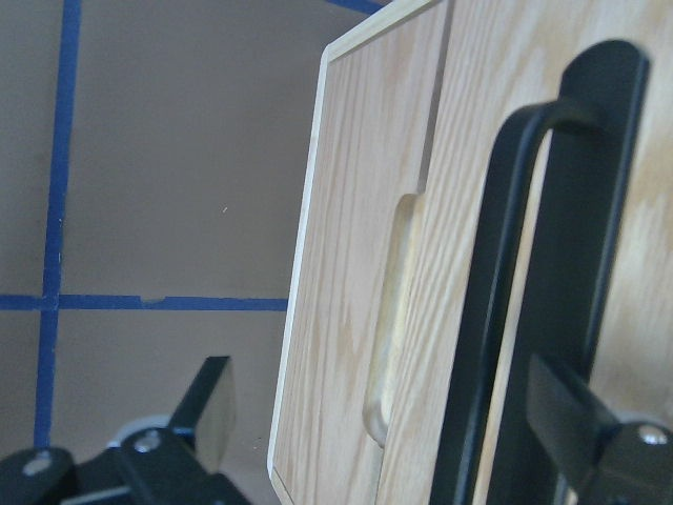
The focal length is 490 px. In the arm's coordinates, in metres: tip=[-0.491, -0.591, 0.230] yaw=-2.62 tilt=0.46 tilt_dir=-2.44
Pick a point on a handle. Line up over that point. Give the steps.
Handle: at (505, 304)
Going straight down, the gripper lands at: (233, 270)
Offset right in the image ≈ 0.022 m
Offset up in the image ≈ 0.026 m, after correcting for the viewing angle (in raw pixels, the point is below the landing spot)
Image right, in the arm's axes = (cos(yaw), sin(yaw)) = (cos(-2.62), sin(-2.62)) = (-0.867, -0.498)
Image up, in the arm's axes = (-sin(yaw), cos(yaw)) = (0.498, -0.867)
Move = offset right · image right + offset up · image up = 0.022 · (-0.867, -0.498) + 0.026 · (0.498, -0.867) = (-0.006, -0.033) m
Target = tip + move = (-0.491, -0.591) + (-0.006, -0.033) = (-0.497, -0.624) m
Distance to move = √((-0.006)² + (-0.033)²) = 0.034 m
Lined up to begin with (within 0.02 m)? 0.034 ≥ 0.02, so no
